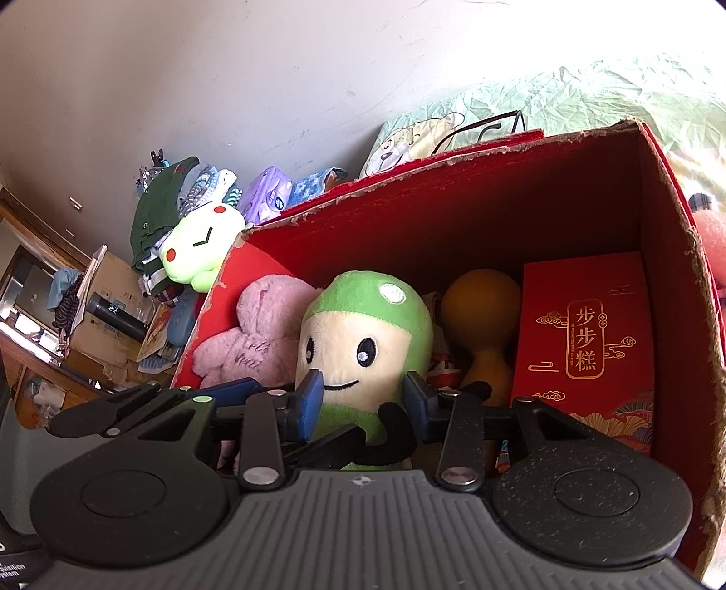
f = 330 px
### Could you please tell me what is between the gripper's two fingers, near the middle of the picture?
It is a green and cream plush toy with a smiling face.

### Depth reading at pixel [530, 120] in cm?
33.6

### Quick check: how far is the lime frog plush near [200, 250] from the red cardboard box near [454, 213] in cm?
37.0

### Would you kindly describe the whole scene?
A black gripper reaches into a large open box with a red interior that holds several soft toys and a smaller red package with gold lettering. Behind the box are a plain wall, a pale green crinkled sheet and a pair of glasses. On the left, there are piled clothes, another plush toy and a cluttered area with wooden furniture.

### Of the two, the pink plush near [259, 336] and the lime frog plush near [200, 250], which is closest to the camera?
pink plush

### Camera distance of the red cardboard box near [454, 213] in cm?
19.0

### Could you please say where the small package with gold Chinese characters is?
Inside the large open box, on its right side.

